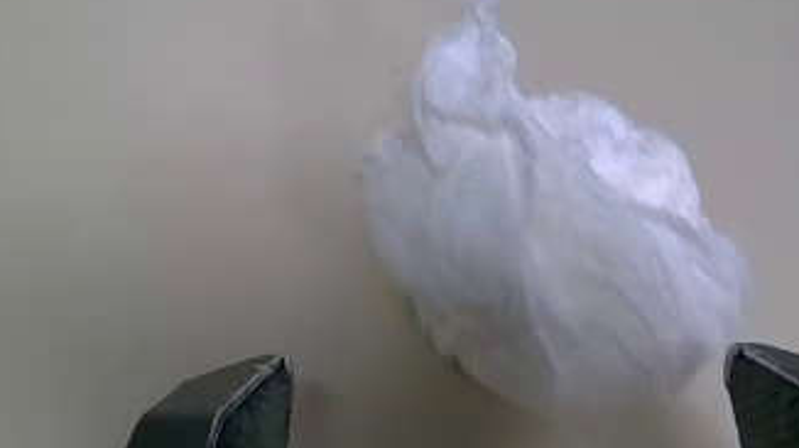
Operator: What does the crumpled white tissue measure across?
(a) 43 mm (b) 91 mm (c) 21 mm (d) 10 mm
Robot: (a) 43 mm
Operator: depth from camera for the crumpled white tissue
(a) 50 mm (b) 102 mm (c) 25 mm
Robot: (b) 102 mm
